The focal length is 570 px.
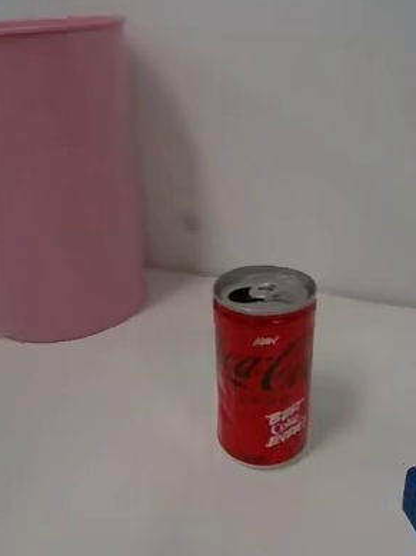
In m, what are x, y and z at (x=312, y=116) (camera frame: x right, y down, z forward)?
(0.079, -0.122, 0.443)

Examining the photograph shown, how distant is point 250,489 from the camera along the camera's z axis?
293 mm

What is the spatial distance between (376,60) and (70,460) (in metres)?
0.34

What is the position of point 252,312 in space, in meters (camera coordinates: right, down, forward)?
(0.021, 0.017, 0.266)

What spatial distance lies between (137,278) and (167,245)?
0.250ft

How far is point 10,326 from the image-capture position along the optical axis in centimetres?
43.6

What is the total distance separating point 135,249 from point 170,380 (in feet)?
0.42

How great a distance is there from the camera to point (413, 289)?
46.8 centimetres

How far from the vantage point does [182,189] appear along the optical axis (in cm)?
51.2

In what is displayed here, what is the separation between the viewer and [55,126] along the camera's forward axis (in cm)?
37.5

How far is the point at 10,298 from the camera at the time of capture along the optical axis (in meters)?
0.42

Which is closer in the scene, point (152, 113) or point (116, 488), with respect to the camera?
point (116, 488)

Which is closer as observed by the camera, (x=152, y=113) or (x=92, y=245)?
(x=92, y=245)

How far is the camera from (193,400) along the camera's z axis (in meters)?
0.36

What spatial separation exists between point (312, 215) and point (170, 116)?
0.476 feet

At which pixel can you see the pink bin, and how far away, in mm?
[36, 176], 384 mm

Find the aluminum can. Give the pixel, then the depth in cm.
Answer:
[265,366], 27.6 cm

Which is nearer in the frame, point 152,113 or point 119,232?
point 119,232

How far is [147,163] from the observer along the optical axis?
514 mm
